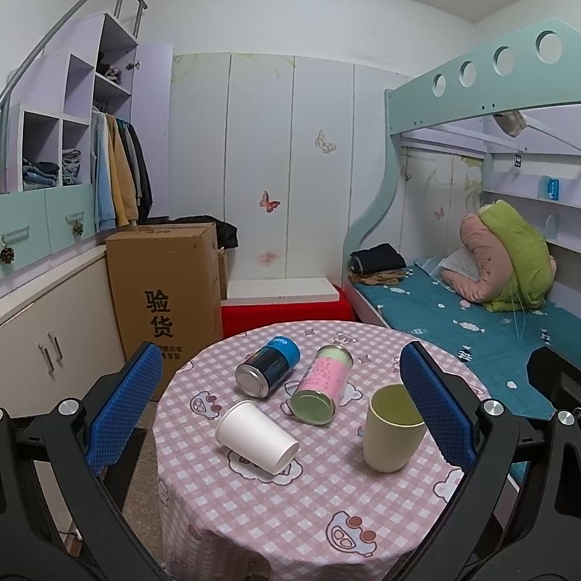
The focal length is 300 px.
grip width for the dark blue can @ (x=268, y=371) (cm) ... 6.5
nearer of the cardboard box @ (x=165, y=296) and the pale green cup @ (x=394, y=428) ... pale green cup
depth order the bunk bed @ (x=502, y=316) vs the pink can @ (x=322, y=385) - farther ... bunk bed
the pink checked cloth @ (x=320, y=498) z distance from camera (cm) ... 26.6
